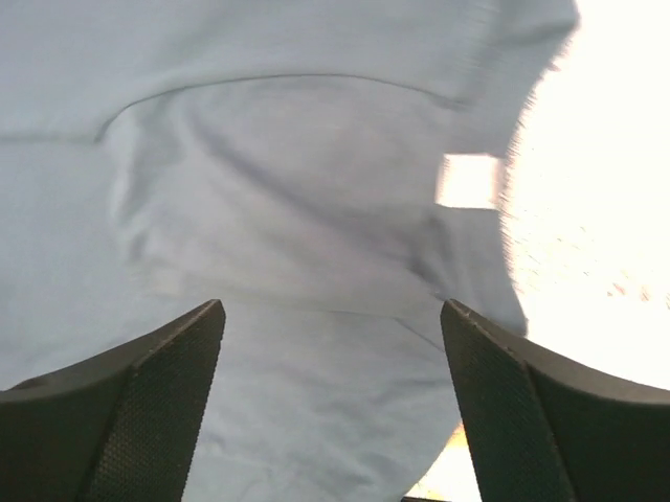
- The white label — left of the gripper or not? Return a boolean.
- false
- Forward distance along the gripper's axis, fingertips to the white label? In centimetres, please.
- 8.9cm
